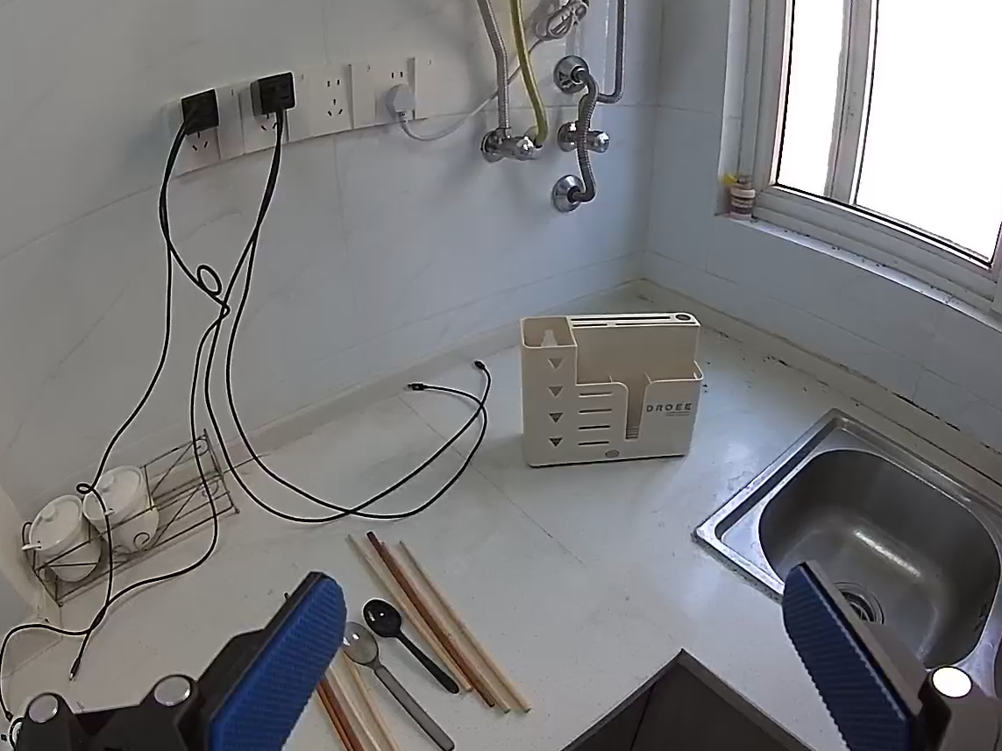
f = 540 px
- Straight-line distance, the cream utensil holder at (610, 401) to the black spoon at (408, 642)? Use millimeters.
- The distance is about 343 mm.
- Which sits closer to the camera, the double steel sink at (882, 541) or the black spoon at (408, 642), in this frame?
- I'd say the black spoon.
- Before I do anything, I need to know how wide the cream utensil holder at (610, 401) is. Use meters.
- About 0.212 m, judging by the image.
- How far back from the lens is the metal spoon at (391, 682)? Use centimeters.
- Close to 42.7 cm.
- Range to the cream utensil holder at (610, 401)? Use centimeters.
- It's roughly 62.0 cm from the lens.
